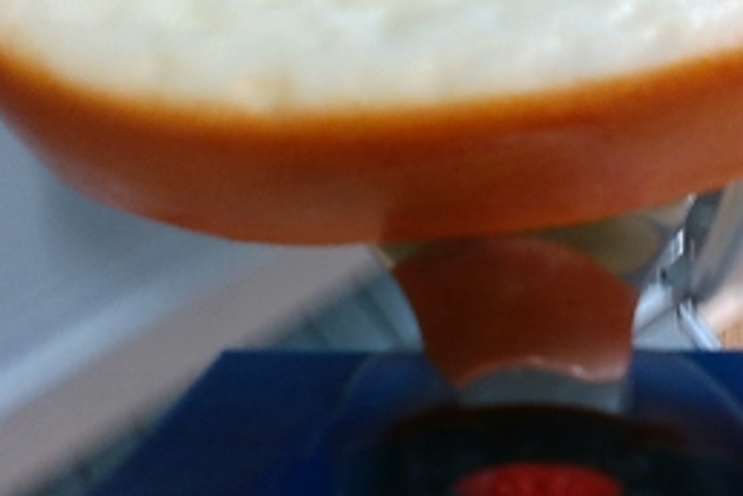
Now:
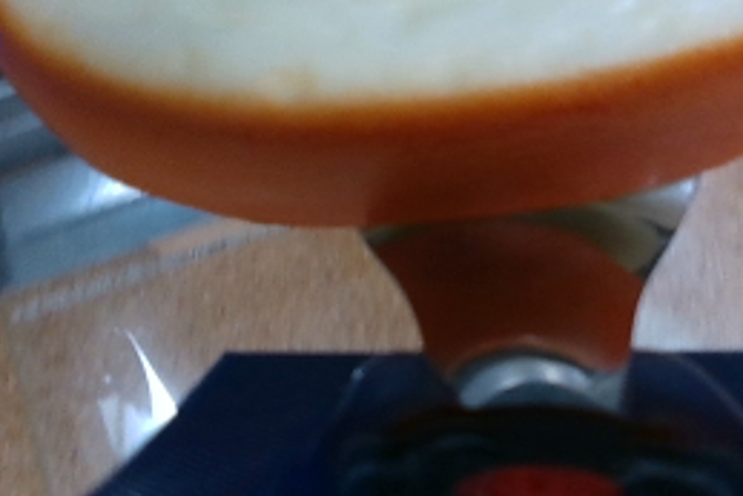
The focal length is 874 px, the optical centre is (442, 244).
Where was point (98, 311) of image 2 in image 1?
out of view
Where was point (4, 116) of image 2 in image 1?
out of view
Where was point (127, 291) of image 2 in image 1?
out of view
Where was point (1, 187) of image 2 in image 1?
out of view
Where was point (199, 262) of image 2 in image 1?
out of view
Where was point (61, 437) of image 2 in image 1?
out of view
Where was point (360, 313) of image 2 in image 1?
out of view
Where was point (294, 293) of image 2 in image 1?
out of view
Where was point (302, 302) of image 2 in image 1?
out of view
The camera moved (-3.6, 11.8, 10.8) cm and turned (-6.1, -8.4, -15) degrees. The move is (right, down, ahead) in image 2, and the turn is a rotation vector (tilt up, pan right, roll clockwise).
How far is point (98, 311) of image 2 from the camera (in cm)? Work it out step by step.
Same point in image 1: out of view, so can't triangulate
Depth ≈ 25.7 cm
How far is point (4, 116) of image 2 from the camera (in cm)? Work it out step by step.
Same point in image 1: out of view, so can't triangulate
Depth ≈ 18.1 cm
